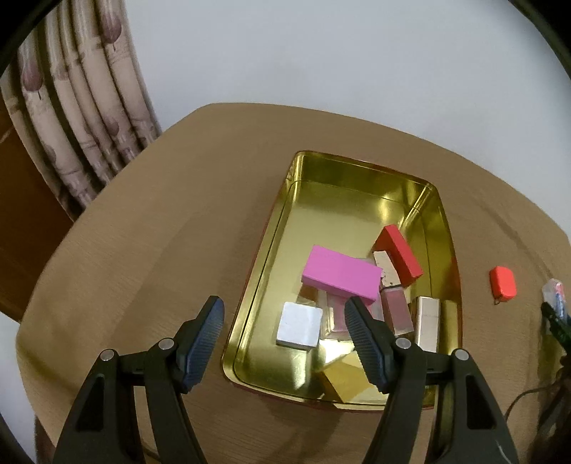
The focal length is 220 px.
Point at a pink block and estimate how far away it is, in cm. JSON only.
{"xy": [339, 274], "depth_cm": 15.4}
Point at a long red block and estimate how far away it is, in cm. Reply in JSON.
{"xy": [391, 242], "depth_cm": 18.3}
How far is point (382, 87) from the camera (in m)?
0.31
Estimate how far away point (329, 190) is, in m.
0.25
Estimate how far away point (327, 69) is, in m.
0.32
